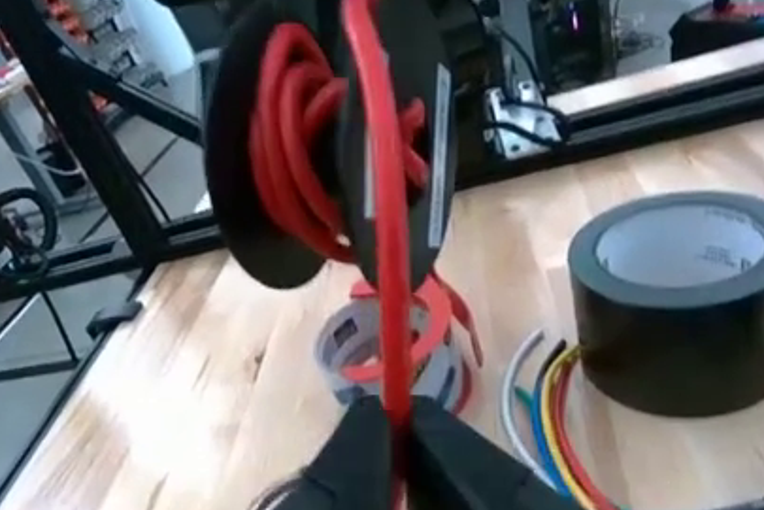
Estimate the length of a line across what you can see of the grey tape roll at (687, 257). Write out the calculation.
Real span ~ 12.2 cm
Edge pixels: (686, 193), (686, 416)
Span in the image = 416 - 193 = 223 px
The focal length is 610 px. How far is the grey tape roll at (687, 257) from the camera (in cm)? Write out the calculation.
Distance = focal length * real span / span in the image = 610 * 12.2 / 223 = 33.4 cm
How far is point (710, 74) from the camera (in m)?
0.589
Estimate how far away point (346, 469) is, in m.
0.074
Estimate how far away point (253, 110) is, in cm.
13.2
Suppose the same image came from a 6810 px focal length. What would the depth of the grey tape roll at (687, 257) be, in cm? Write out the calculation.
Distance = focal length * real span / span in the image = 6810 * 12.2 / 223 = 372.6 cm
